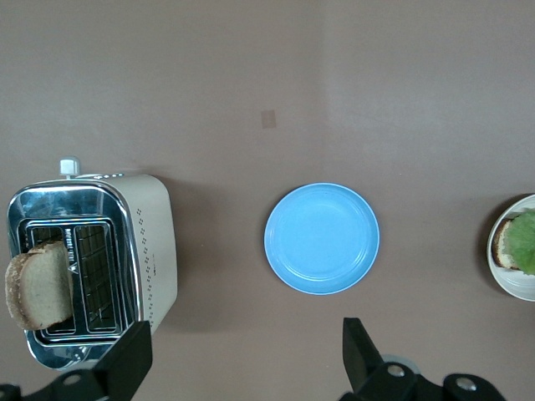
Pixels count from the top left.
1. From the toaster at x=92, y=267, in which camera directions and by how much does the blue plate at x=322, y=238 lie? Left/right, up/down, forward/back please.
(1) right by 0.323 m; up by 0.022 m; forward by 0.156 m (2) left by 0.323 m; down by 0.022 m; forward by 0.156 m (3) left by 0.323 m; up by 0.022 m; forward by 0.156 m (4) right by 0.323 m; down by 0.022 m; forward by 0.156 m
(1) right by 0.323 m; up by 0.022 m; forward by 0.156 m
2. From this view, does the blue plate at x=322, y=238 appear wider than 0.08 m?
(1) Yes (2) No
(1) Yes
